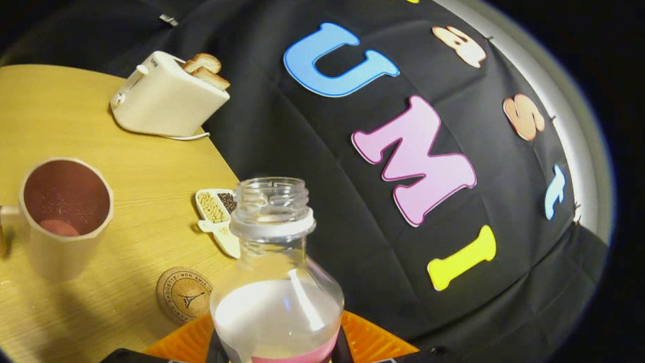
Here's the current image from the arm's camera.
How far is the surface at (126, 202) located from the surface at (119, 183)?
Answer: 0.038 m
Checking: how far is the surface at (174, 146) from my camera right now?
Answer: 0.424 m
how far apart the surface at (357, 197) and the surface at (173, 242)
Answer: 0.499 m
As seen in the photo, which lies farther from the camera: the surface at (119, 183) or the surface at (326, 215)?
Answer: the surface at (326, 215)
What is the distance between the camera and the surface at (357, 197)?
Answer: 0.645 m
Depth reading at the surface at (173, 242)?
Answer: 0.243 m
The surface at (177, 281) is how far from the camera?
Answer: 0.199 m
